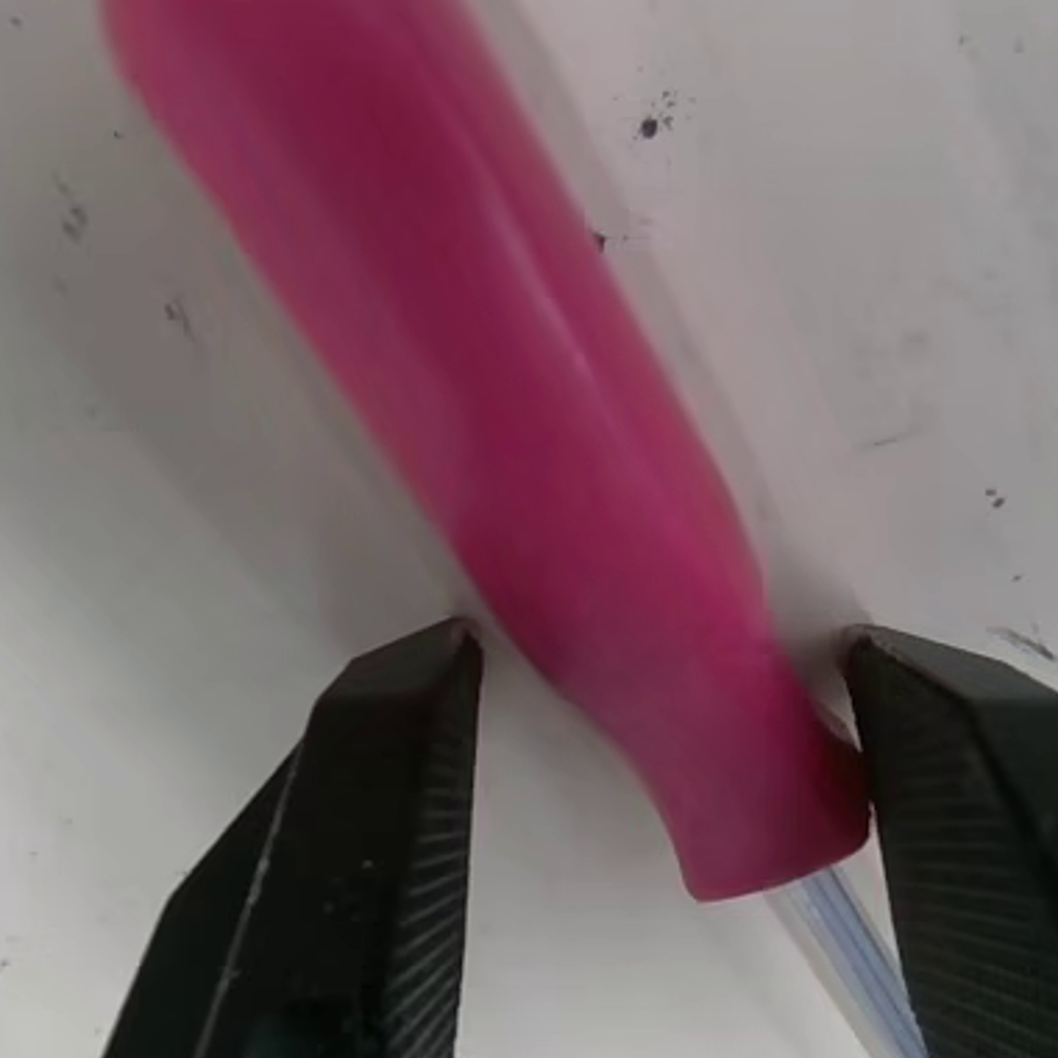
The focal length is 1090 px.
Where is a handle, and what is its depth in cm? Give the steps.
Position in the image: (471, 316)
Edges: (379, 444), (619, 291)
Size in the image = √((619 − 379)² + (444 − 291)²) = 285 px
True size ≈ 2.2 cm
Distance from the camera = focal length × true size ÷ size in the image = 1090 × 2.2 ÷ 285 = 8.4 cm
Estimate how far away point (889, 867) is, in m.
0.10
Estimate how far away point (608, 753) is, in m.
0.10
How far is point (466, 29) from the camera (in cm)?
7.5
